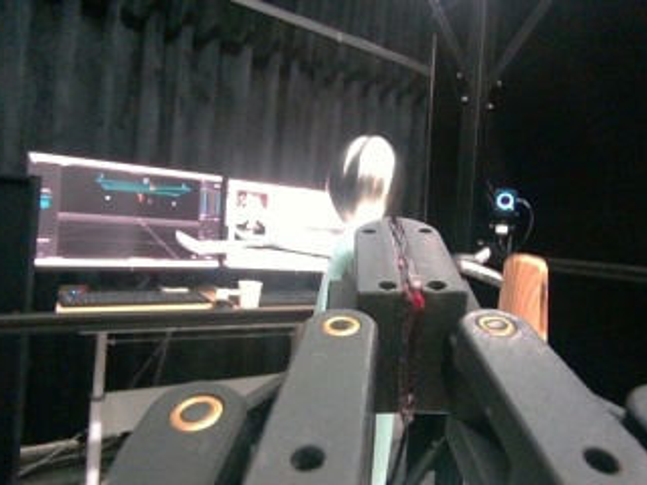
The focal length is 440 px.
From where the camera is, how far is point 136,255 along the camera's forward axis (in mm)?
1521

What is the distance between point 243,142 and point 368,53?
0.902 metres

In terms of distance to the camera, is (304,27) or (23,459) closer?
(23,459)

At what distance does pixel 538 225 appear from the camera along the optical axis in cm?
139.4

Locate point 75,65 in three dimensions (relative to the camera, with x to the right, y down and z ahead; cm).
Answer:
(-96.8, -69.5, 177.8)

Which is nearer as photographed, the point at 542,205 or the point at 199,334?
the point at 542,205

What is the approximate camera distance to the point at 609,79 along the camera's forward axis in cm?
119.1

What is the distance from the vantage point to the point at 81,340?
1868mm

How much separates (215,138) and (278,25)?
0.657 metres

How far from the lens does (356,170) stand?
0.168 m

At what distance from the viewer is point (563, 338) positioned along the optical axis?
1.295 metres

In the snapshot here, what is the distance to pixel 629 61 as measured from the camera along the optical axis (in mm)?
1139

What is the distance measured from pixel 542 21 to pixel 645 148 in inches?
22.05

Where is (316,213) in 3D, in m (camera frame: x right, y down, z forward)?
(-0.026, -0.120, 1.819)

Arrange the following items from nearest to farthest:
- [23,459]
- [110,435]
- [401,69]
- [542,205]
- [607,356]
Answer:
[607,356], [542,205], [110,435], [23,459], [401,69]

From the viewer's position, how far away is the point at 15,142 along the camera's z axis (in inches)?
66.86

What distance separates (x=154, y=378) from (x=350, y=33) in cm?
196.0

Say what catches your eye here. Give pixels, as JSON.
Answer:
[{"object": "wooden handle", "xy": [526, 294]}, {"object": "mint handle", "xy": [330, 275]}]
